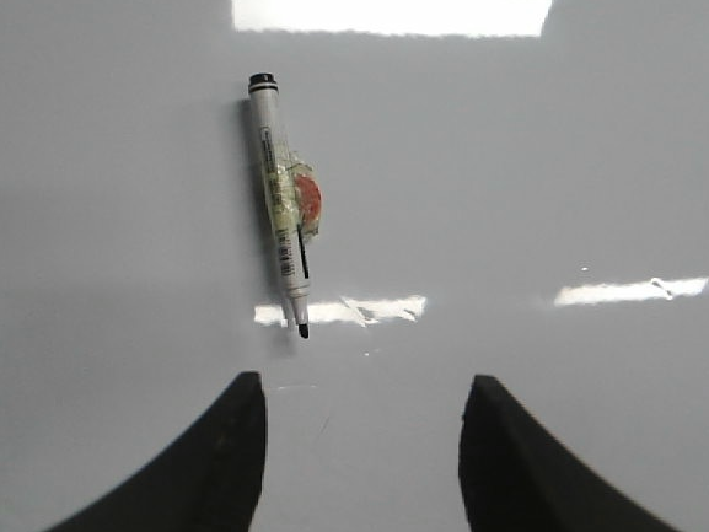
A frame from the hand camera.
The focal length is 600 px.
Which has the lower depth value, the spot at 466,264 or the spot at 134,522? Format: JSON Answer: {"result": "spot at 134,522"}
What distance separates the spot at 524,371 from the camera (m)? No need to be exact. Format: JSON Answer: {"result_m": 0.37}
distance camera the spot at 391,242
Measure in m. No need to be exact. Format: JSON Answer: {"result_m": 0.35}
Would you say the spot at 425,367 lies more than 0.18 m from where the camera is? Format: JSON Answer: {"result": true}
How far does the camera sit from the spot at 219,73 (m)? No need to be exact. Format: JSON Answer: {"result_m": 0.33}
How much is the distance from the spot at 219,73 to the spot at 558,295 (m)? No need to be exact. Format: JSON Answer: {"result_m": 0.24}
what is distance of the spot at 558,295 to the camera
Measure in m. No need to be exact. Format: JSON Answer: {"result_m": 0.38}
